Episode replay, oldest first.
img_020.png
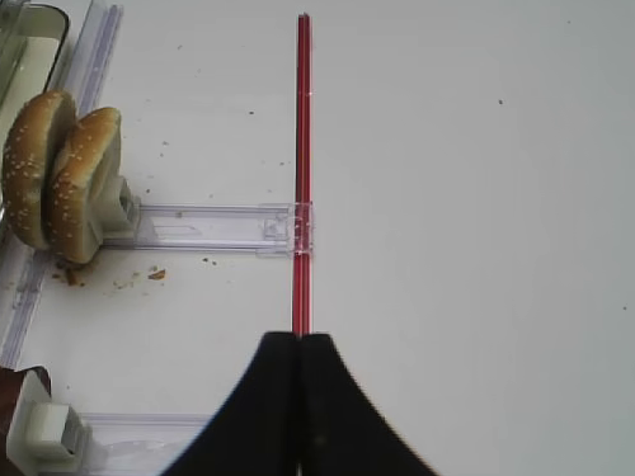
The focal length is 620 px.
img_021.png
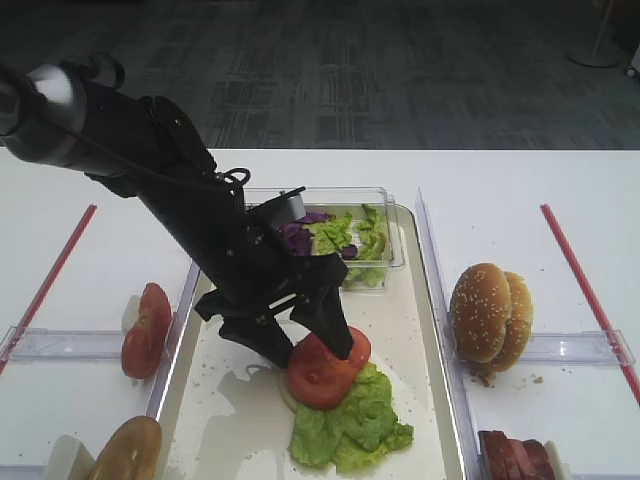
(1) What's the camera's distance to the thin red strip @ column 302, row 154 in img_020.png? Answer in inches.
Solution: 17 inches
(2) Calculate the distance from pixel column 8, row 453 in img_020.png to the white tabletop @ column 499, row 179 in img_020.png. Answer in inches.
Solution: 13 inches
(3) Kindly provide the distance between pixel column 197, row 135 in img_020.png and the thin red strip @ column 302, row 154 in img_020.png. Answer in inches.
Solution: 3 inches
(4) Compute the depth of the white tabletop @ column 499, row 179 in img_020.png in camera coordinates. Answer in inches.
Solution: 17 inches
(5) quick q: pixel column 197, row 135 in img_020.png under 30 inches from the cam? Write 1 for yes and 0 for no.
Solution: 1
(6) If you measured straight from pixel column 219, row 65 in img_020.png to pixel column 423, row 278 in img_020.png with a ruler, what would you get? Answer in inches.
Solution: 9 inches
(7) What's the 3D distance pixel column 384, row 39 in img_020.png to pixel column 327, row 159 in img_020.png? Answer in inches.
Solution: 5 inches
